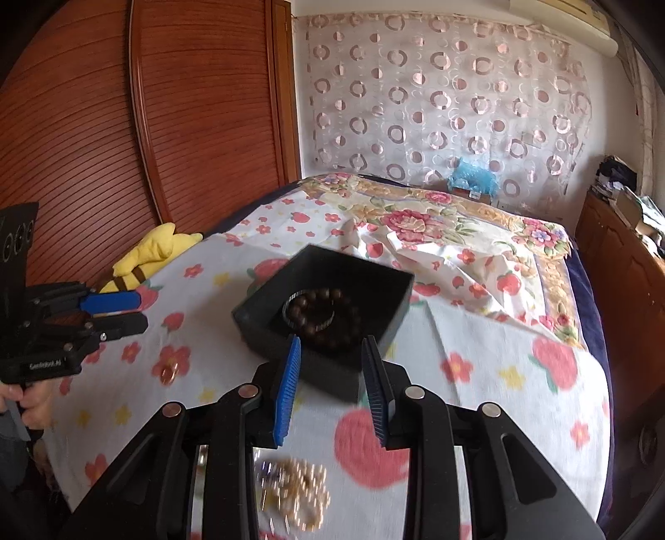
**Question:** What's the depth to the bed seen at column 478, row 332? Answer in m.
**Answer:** I'd estimate 0.248m.

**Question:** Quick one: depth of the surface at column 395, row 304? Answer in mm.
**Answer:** I'd estimate 259mm.

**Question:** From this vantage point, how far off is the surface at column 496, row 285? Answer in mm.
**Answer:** Looks like 587mm.

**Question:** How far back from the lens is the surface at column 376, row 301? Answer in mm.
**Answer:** I'd estimate 271mm.

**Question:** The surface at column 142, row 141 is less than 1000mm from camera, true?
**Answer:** Yes

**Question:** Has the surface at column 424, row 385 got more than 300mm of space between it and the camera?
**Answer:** No

